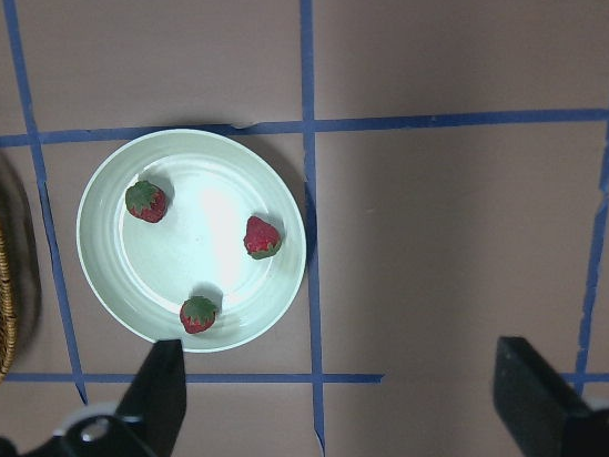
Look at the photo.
Pixel (275, 47) has a depth from the camera of sixteen inches.
The depth of pixel (418, 278) is eighteen inches.
The camera is separated from pixel (265, 52) by sixteen inches.
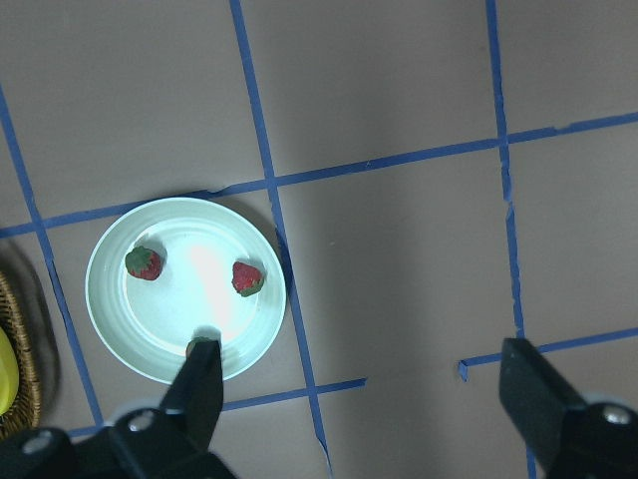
Pixel (98, 369) has a depth from the camera of twenty inches.
The depth of pixel (158, 36) is seventeen inches.
The camera is separated from pixel (477, 23) by eighteen inches.
